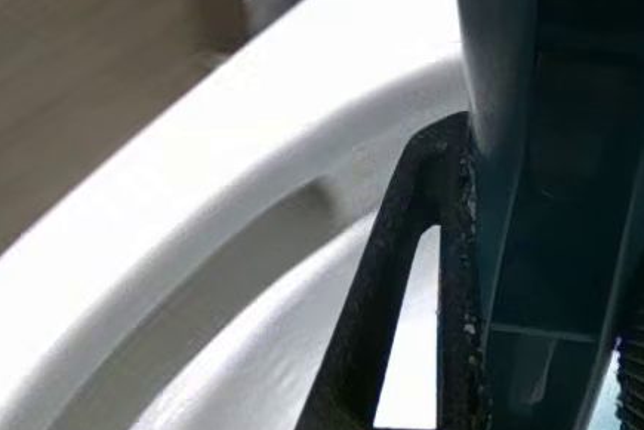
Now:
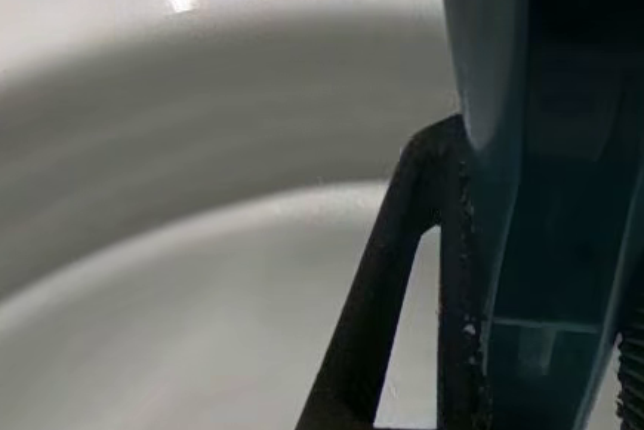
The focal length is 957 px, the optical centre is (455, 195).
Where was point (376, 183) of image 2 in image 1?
hidden
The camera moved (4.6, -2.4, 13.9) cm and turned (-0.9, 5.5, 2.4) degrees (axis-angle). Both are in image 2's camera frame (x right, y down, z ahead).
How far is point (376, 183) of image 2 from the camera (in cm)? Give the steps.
In image 1: hidden, so can't triangulate
Depth ≈ 24.4 cm
